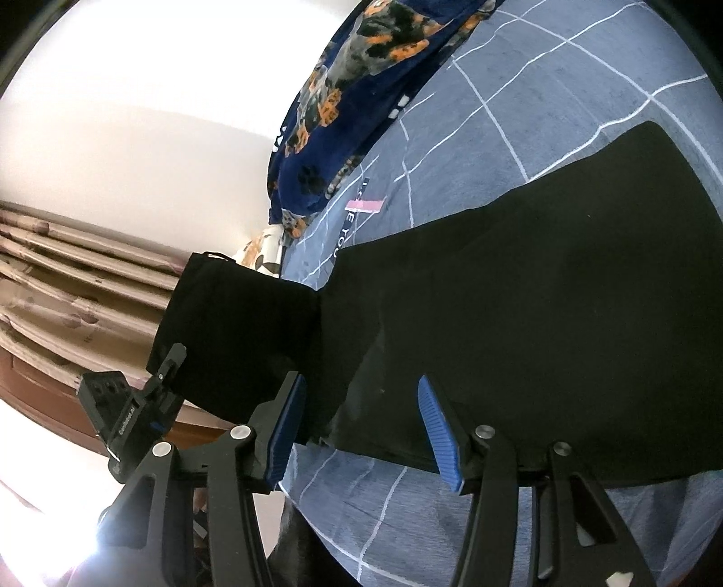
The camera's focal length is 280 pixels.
Between the surface at (483, 122) and the surface at (166, 450), the lens is nearest to the surface at (166, 450).
Between the surface at (527, 187) and the surface at (257, 460), the lens is nearest to the surface at (257, 460).
Between the surface at (562, 452) and the surface at (451, 370), the lens is nearest to the surface at (562, 452).
The surface at (493, 430) is at a depth of 7 centimeters.
